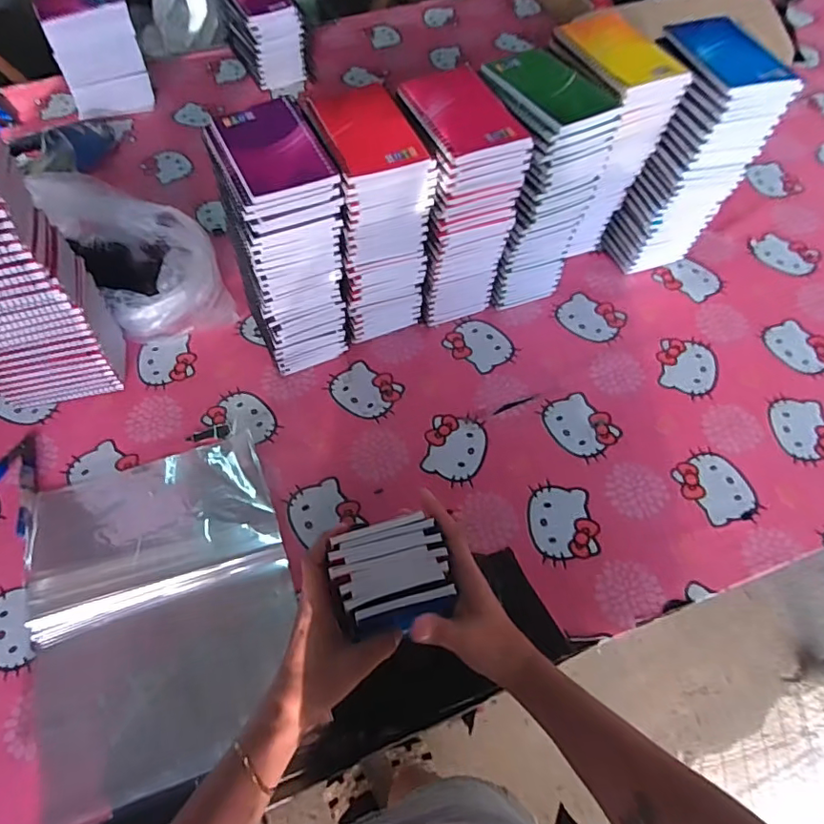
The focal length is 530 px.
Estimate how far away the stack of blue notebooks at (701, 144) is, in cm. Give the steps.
Edge pixels: (749, 35), (608, 255)
Physical size: about 32.6 cm
Size in pixels = sqrt((749 - 608)^2 + (255 - 35)^2) = 261 px
Distance from the camera = focal length * physical size / size in pixels = 530 * 32.6 / 261 = 66.2 cm
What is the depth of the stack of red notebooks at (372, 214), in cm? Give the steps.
Edge pixels: (361, 87), (408, 327)
Physical size: about 28.5 cm
Size in pixels = sqrt((408 - 361)^2 + (327 - 87)^2) = 245 px
Distance from the camera = focal length * physical size / size in pixels = 530 * 28.5 / 245 = 61.7 cm
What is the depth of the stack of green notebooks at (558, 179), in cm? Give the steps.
Edge pixels: (531, 49), (544, 299)
Physical size: about 31.1 cm
Size in pixels = sqrt((544 - 531)^2 + (299 - 49)^2) = 250 px
Distance from the camera = focal length * physical size / size in pixels = 530 * 31.1 / 250 = 65.9 cm
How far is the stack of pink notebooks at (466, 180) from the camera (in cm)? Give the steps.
Edge pixels: (454, 68), (482, 310)
Physical size: about 29.4 cm
Size in pixels = sqrt((482 - 454)^2 + (310 - 68)^2) = 244 px
Distance from the camera = focal length * physical size / size in pixels = 530 * 29.4 / 244 = 63.9 cm
